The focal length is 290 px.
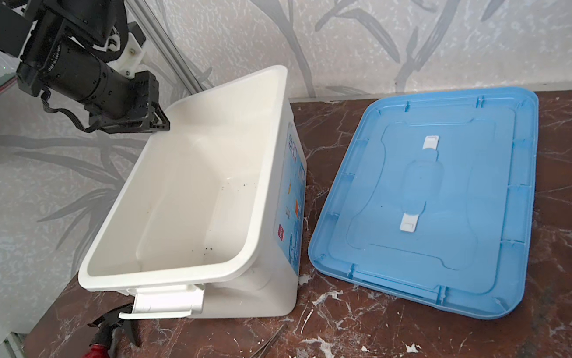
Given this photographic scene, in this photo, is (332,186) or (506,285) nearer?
(506,285)

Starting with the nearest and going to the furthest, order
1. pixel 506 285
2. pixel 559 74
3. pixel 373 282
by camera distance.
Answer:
pixel 506 285, pixel 373 282, pixel 559 74

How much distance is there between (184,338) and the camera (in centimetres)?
43.3

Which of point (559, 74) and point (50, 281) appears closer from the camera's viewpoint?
point (559, 74)

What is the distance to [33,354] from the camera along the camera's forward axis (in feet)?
1.80

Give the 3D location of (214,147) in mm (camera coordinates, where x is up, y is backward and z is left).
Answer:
(52, -560, 135)

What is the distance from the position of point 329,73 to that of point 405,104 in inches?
7.58

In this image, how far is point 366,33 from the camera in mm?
568

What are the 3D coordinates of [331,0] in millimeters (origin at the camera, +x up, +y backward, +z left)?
(294, -559, -80)

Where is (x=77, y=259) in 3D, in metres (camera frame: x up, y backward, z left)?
(-0.190, -0.720, 0.524)

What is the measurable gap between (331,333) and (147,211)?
31.5cm

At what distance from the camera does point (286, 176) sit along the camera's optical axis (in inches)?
15.14

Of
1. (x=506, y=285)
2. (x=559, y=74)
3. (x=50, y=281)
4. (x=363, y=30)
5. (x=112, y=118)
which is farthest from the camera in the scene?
(x=50, y=281)

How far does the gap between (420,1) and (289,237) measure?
40.5 centimetres

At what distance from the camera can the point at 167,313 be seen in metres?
0.30

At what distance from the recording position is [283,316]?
1.283 feet

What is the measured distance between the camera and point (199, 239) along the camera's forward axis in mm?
521

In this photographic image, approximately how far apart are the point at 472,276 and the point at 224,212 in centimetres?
40.1

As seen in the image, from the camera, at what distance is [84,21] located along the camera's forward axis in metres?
0.34

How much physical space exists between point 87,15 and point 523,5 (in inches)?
21.86

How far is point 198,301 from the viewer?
0.939 feet

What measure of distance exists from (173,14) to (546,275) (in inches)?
33.64

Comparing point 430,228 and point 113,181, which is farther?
point 113,181
